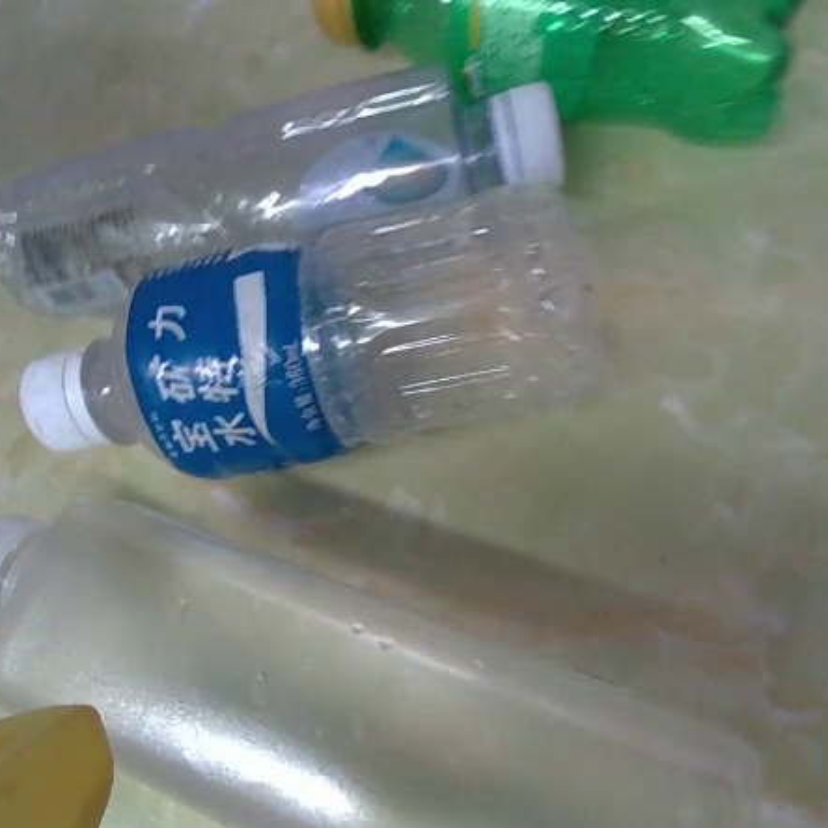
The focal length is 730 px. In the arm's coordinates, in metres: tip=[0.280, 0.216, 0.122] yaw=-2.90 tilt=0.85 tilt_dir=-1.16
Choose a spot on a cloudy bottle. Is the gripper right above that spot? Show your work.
Cloudy bottle: at (358, 709)
Going straight down, the gripper lands at: (547, 743)
Gap right in the image ≈ -0.033 m
Gap up in the image ≈ 0.006 m
Image right, in the arm's axes = (cos(yaw), sin(yaw)) = (cos(-2.90), sin(-2.90)) = (-0.971, -0.239)
Image up, in the arm's axes = (-sin(yaw), cos(yaw)) = (0.239, -0.971)
Move = gap right × image right + gap up × image up = -0.033 × (-0.971, -0.239) + 0.006 × (0.239, -0.971) = (0.033, 0.002) m
Goal = tip + move = (0.280, 0.216) + (0.033, 0.002) = (0.313, 0.218) m
Length of the move = √(0.033² + 0.002²) = 0.033 m
Lined up (within 0.02 m)? 0.033 ≥ 0.02, so no
